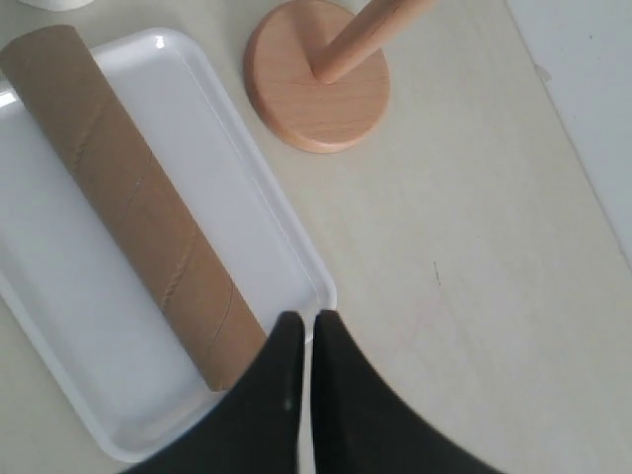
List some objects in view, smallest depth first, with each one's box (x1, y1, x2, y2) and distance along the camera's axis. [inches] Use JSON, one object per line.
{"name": "brown cardboard tube", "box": [0, 26, 265, 390], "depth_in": 11.3}
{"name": "white plastic tray", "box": [0, 29, 336, 462], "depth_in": 12.8}
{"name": "wooden paper towel holder", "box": [244, 0, 433, 153], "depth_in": 15.5}

